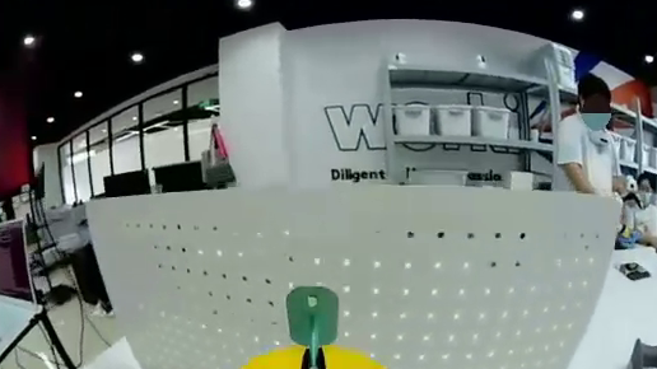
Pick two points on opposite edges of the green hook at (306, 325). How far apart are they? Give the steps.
Real size ≈ 2.4 cm
Edge pixels: (288, 325), (338, 325)
Size in the image = 338 - 288 = 50 px
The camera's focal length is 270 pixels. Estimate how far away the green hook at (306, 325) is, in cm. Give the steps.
Depth = focal length · real size / size in the image = 270 · 2.4 / 50 = 13.0 cm
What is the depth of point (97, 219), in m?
0.32
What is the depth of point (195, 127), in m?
3.40
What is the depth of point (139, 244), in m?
0.30
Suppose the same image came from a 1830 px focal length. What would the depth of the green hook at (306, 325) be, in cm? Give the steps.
Depth = focal length · real size / size in the image = 1830 · 2.4 / 50 = 87.8 cm
